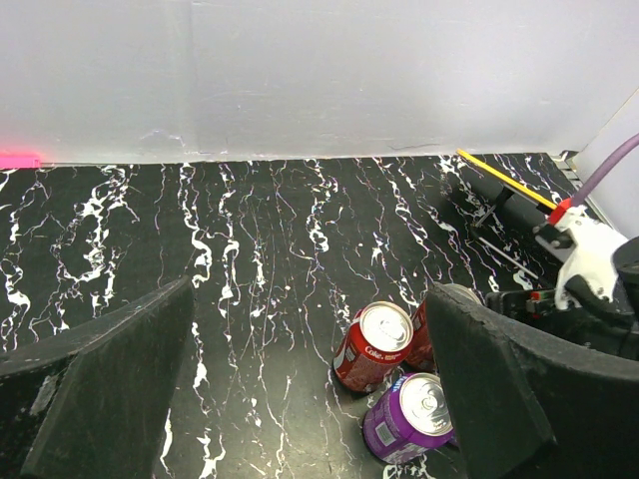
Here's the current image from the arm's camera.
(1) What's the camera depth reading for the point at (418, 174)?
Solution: 70.9 centimeters
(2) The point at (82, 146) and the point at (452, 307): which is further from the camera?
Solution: the point at (82, 146)
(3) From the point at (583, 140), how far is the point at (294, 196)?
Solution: 63.6 centimeters
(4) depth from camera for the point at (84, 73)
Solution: 52.3 centimeters
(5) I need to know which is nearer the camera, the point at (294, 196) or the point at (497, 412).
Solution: the point at (497, 412)
